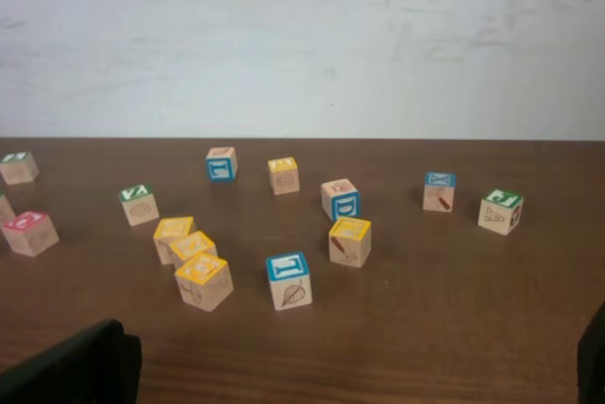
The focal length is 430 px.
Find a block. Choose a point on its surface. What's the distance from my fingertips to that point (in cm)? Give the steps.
Where the fingertips would meet: pixel (336, 346), depth ~ 9.5 cm
Block: pixel (290, 278), depth ~ 32.5 cm
Forward = object depth - fingertip depth = 32.5 - 9.5 = 23.0 cm
Right of the fingertips ~ -3.5 cm
Down from the fingertips ~ 3.3 cm
Distance = sqrt(forward**2 + right**2 + down**2) = sqrt(23.0**2 + (-3.5)**2 + 3.3**2) = 23.5 cm
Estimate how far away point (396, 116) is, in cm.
62.1
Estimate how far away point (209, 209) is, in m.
0.476
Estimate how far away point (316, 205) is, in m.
0.476
